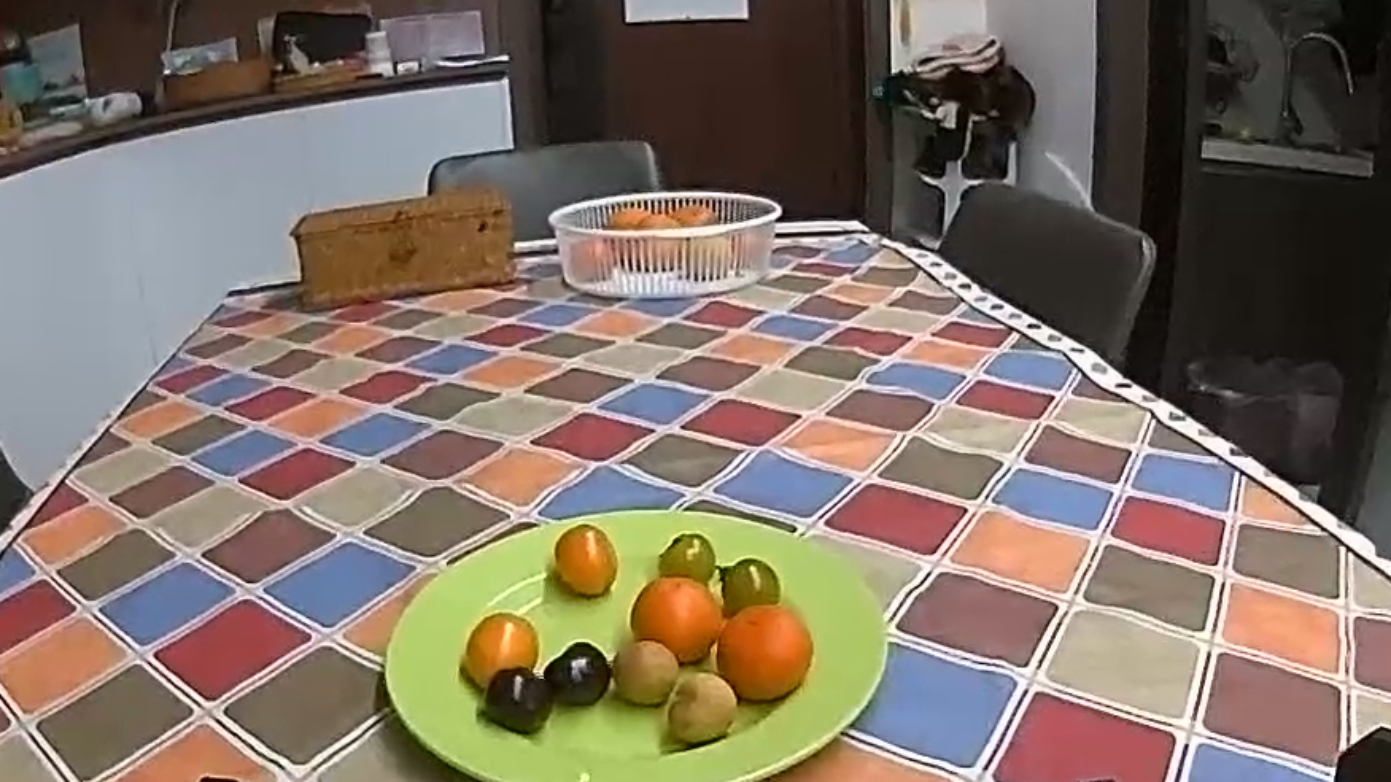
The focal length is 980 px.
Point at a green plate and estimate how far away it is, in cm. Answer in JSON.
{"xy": [609, 751], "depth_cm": 38.3}
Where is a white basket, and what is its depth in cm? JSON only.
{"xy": [716, 255], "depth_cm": 102.1}
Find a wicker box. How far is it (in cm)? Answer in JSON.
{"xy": [433, 240], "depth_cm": 107.2}
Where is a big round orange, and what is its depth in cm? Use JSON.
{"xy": [681, 614], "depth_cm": 42.0}
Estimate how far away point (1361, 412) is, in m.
1.338
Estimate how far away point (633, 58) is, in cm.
238.7
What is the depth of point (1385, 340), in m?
1.254
